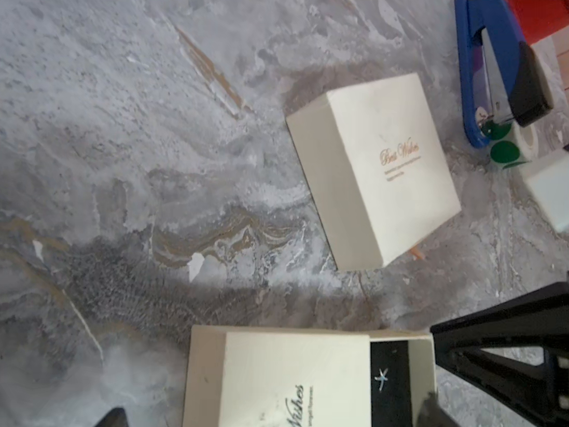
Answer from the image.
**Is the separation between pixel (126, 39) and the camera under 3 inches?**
no

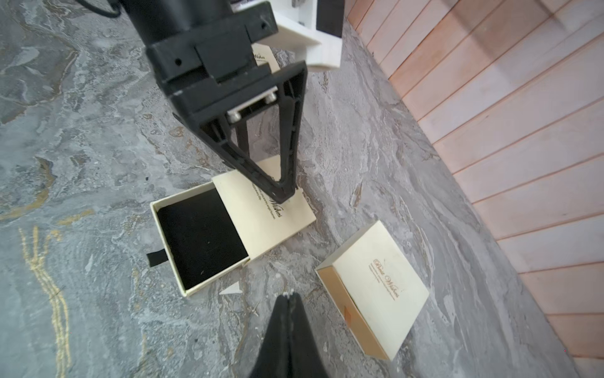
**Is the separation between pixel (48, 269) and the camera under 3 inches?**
no

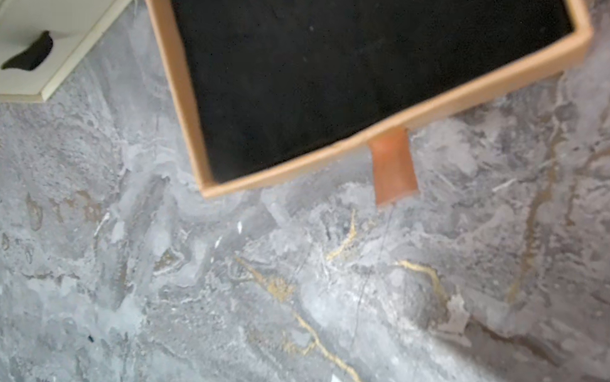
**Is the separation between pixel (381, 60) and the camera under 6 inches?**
yes

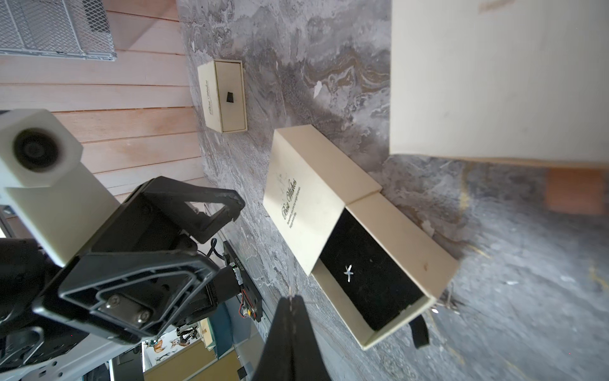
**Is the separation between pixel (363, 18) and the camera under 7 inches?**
yes

